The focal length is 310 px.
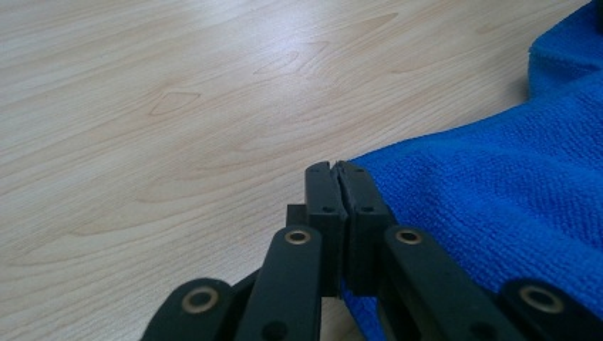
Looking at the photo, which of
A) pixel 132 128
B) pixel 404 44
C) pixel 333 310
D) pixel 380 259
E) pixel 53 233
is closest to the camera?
pixel 380 259

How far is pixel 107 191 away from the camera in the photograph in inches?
5.88

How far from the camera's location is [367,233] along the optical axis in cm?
7.8

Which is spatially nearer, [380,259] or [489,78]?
[380,259]

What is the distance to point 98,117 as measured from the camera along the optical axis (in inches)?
6.89

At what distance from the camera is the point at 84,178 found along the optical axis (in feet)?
0.50

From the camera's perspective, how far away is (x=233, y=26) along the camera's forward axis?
22.9 cm

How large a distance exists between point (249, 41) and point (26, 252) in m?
0.17

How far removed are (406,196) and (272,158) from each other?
0.07 m

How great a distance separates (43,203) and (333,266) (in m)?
0.14

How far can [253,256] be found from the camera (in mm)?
135

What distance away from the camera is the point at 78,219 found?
5.55 inches

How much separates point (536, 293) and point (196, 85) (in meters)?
0.19

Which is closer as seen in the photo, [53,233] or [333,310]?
[333,310]

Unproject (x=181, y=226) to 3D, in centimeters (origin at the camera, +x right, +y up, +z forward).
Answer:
(-5.5, -2.6, 14.1)

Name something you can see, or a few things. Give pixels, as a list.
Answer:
- blue cloth [498,213]

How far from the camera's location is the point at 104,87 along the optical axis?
188mm

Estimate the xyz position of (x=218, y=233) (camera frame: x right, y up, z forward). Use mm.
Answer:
(-38, -29, 140)
